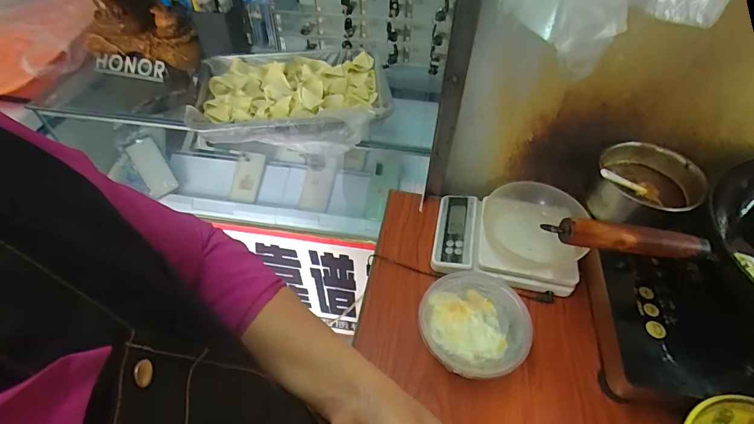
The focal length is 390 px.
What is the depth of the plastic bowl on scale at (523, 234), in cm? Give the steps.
Edge pixels: (481, 217), (588, 217)
Real size ≈ 17.1 cm
Apparent size = 588 - 481 = 107 px
Distance from the camera = focal length * real size / apparent size = 390 * 17.1 / 107 = 62.3 cm
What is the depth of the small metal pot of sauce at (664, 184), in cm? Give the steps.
Edge pixels: (590, 189), (707, 188)
Real size ≈ 17.0 cm
Apparent size = sqrt((707 - 590)^2 + (189 - 188)^2) = 117 px
Distance from the camera = focal length * real size / apparent size = 390 * 17.0 / 117 = 56.7 cm
